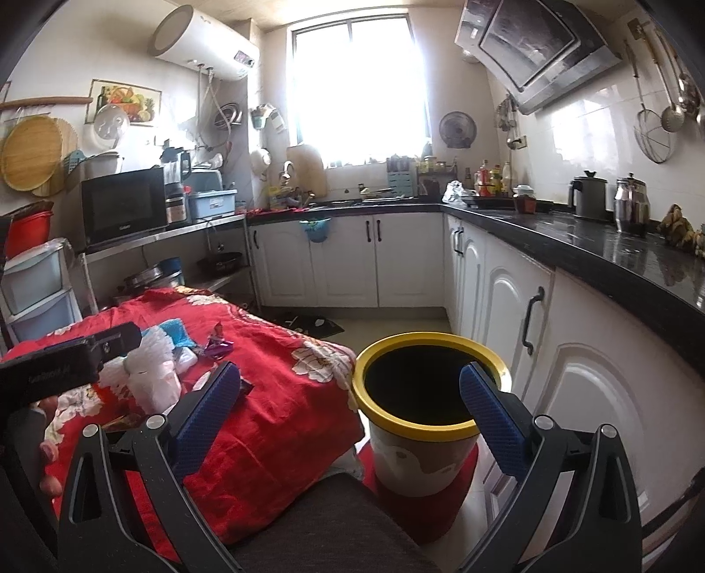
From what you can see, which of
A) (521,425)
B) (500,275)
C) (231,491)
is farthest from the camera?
(500,275)

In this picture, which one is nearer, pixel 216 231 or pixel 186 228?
pixel 186 228

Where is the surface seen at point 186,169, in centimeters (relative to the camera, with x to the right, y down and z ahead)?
(-87.6, -64.1, 114.6)

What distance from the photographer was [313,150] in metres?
1.98

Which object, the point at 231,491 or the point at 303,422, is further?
the point at 303,422

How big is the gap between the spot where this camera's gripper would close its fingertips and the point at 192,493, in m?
0.23

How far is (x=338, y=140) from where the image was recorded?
201.9 cm

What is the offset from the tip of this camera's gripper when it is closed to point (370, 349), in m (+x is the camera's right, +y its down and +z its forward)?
(0.036, 0.076, 0.371)

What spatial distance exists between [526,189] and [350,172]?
1.55 m

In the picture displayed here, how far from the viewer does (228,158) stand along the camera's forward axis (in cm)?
183.3

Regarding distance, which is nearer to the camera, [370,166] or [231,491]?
[231,491]

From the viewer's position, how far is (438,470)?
0.36 metres

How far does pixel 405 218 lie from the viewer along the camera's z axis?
151.6 cm

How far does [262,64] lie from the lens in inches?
68.81

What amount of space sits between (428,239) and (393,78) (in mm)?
1508

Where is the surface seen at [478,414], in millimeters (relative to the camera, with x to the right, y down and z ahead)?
(49, 48, 88)

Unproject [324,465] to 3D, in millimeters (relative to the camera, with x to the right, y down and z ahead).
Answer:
(-34, 225, 293)

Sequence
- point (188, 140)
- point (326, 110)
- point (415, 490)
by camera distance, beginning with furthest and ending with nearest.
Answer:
point (326, 110), point (188, 140), point (415, 490)

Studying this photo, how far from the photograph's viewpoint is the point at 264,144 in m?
2.01

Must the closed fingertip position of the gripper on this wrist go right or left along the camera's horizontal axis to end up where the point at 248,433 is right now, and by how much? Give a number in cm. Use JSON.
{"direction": "left", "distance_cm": 11.5}

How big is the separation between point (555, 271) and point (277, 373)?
43.7 cm

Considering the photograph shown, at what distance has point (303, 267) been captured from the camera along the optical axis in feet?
5.74

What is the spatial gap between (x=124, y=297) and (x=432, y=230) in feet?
5.62

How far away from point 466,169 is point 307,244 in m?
1.32

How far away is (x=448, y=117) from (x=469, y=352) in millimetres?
1941

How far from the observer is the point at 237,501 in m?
0.19

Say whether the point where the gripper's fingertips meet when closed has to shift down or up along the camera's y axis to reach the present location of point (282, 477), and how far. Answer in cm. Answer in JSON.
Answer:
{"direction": "down", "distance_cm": 17.5}
